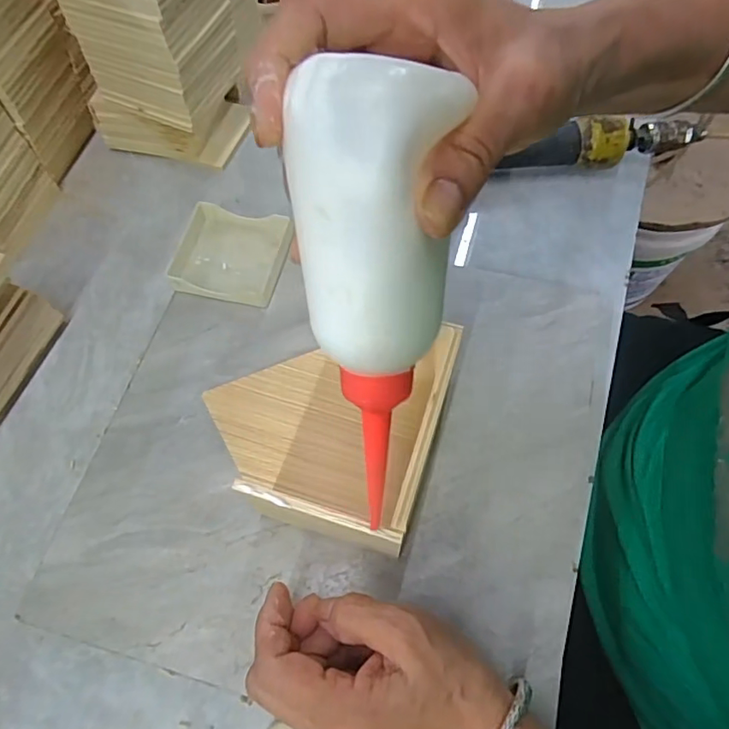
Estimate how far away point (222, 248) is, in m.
0.39
